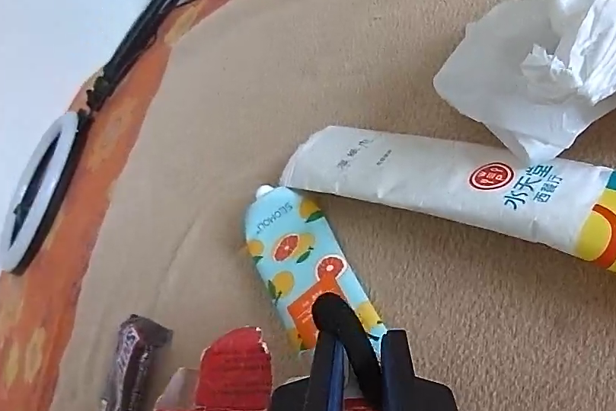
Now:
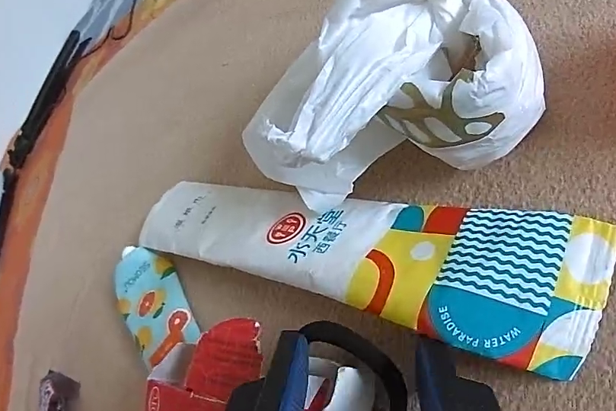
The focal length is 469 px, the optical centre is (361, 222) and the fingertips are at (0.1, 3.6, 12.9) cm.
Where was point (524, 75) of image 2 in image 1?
out of view
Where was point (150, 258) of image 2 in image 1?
[293, 200]
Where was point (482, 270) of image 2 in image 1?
out of view
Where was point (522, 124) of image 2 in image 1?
out of view
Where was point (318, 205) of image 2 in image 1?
[536, 156]
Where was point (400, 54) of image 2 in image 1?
out of view
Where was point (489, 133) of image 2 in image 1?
out of view
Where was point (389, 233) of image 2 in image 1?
[607, 192]
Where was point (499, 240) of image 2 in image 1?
out of view
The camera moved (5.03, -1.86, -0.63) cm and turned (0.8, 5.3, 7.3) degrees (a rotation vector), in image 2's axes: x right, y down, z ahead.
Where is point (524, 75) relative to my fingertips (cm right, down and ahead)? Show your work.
Same point in image 1: out of view, so can't triangulate
Depth ≈ 11.1 cm
Right of the camera ≈ 4.2 cm
Down from the camera ≈ -3.8 cm
Offset = (right, down, depth) − fingertips = (4.2, -3.8, 11.1) − (0.1, 3.6, 12.9) = (4.1, -7.4, -1.8) cm
Would closing now pinch that exact spot? no
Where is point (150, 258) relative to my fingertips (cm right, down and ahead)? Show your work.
Same point in image 1: (293, 200)
Lens distortion: too large to triangulate
Depth ≈ 20.3 cm
Right of the camera ≈ -9.9 cm
Down from the camera ≈ 1.7 cm
Offset = (right, down, depth) − fingertips = (-9.9, 1.7, 20.3) − (0.1, 3.6, 12.9) = (-10.0, -1.9, 7.4) cm
Would closing now pinch that exact spot? no
